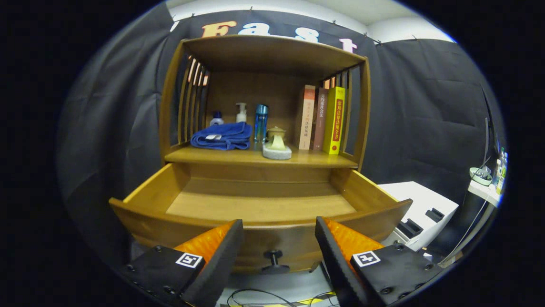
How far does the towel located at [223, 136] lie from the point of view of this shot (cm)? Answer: 47.3 cm.
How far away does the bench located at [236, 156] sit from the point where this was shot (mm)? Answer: 402 mm.
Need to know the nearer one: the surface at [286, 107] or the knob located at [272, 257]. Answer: The knob located at [272, 257].
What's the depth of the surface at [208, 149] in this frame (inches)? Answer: 18.1 in.
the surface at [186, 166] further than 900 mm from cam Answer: No.
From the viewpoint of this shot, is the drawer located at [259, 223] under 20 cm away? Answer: Yes.
